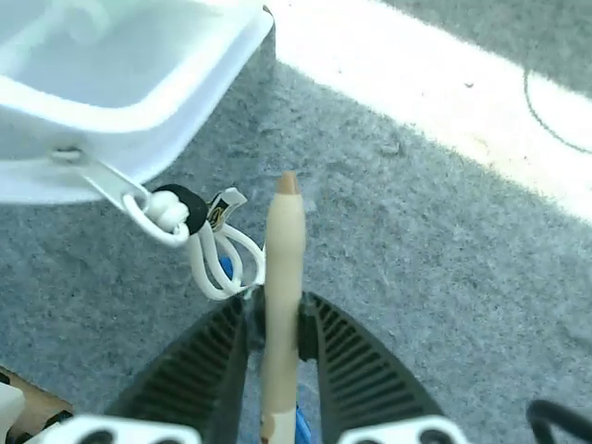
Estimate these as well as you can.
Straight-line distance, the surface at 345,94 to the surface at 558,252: 16.3 centimetres.
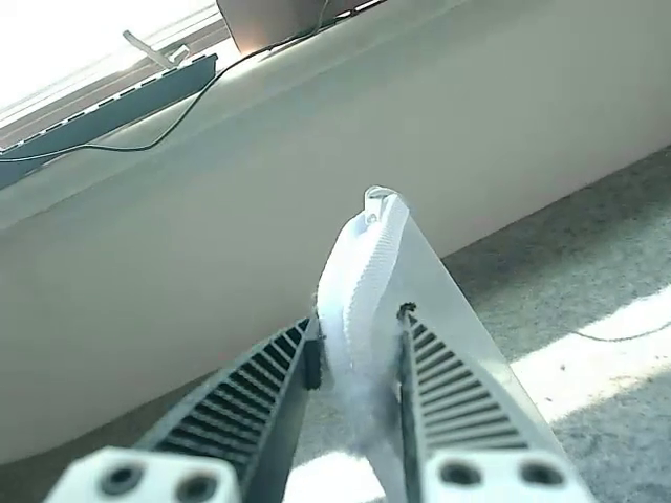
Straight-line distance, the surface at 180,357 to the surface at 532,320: 36.1 centimetres.
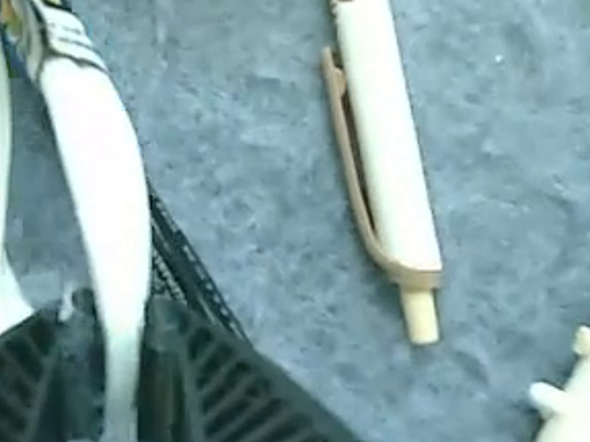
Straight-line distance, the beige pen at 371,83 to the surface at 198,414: 8.5 centimetres.
